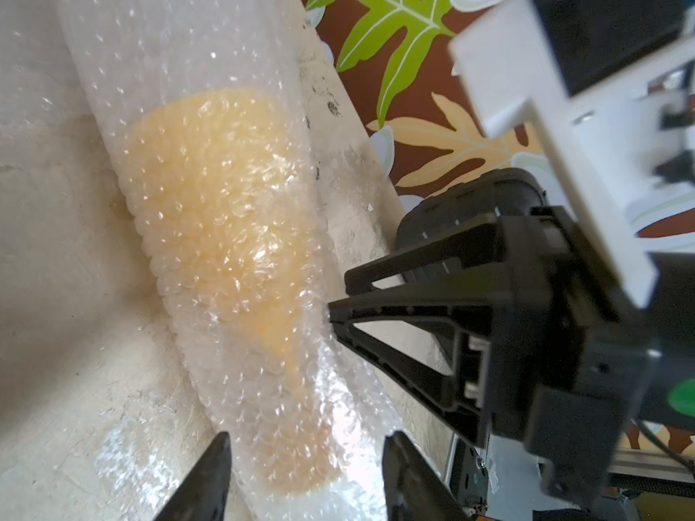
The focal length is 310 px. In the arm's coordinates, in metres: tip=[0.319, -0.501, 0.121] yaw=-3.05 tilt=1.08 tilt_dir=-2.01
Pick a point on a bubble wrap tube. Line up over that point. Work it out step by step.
Bubble wrap tube: at (305, 396)
Going straight down, the gripper lands at: (176, 434)
Offset right in the picture ~ 0.035 m
Offset up in the picture ~ 0.017 m
Picture right, in the arm's axes = (cos(yaw), sin(yaw)) = (cos(-3.05), sin(-3.05)) = (-0.996, -0.091)
Picture up, in the arm's axes = (-sin(yaw), cos(yaw)) = (0.091, -0.996)
Move = offset right * picture right + offset up * picture up = 0.035 * (-0.996, -0.091) + 0.017 * (0.091, -0.996) = (-0.033, -0.020) m
New position = tip + move = (0.319, -0.501) + (-0.033, -0.020) = (0.286, -0.521) m
Distance to move = sqrt((-0.033)**2 + (-0.020)**2) = 0.039 m
Lined up already (within 0.02 m)? 0.039 >= 0.02, so no
